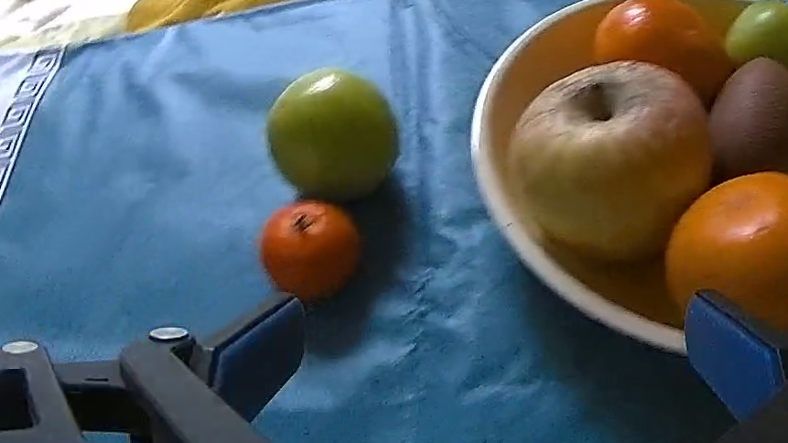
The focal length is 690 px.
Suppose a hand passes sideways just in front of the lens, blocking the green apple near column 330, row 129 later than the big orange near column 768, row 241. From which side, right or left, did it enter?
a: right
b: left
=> a: right
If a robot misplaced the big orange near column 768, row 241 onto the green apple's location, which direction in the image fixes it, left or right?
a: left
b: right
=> b: right
